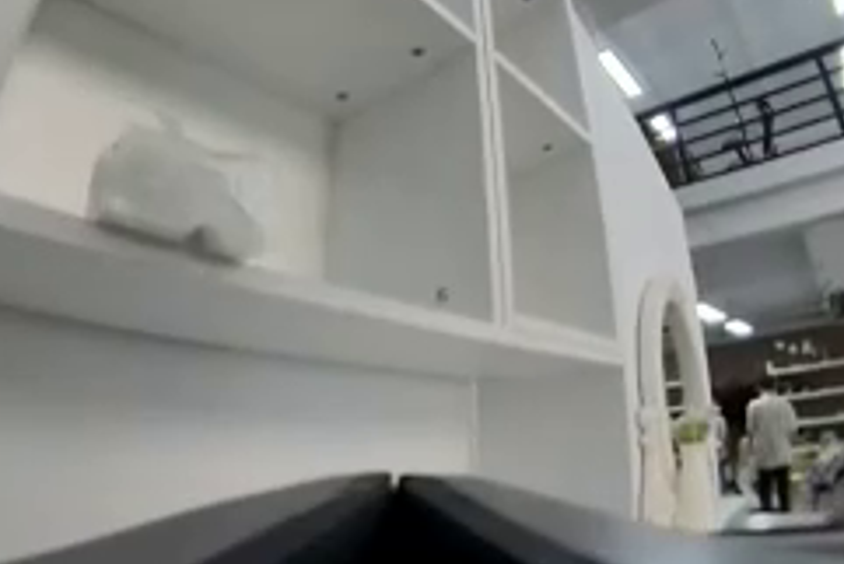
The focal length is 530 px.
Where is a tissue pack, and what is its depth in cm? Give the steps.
Pixel: (166, 183)
Opposite edges: (96, 168), (251, 214)
Span in the image = √((251 - 96)² + (214 - 168)²) = 162 px
True span ≈ 8.0 cm
Depth = focal length × true span / span in the image = 530 × 8.0 / 162 = 26.2 cm
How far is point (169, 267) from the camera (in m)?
0.25
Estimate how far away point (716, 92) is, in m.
3.86
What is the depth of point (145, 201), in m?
0.24
